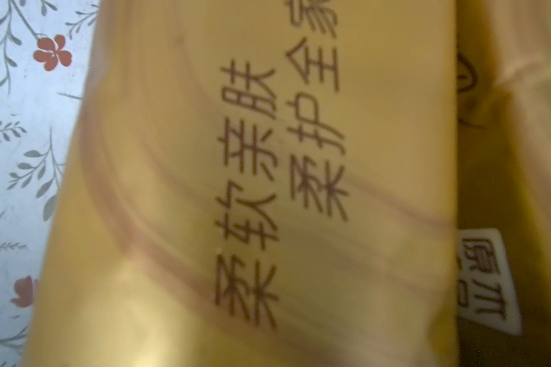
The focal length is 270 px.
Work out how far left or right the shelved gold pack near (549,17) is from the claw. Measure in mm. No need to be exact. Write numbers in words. Right sixty-three millimetres
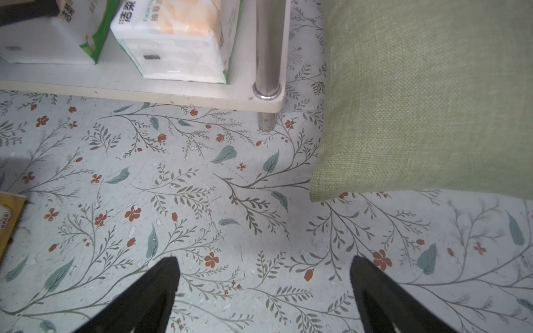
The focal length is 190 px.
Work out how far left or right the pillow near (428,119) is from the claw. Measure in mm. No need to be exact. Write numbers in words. Right one hundred twenty millimetres
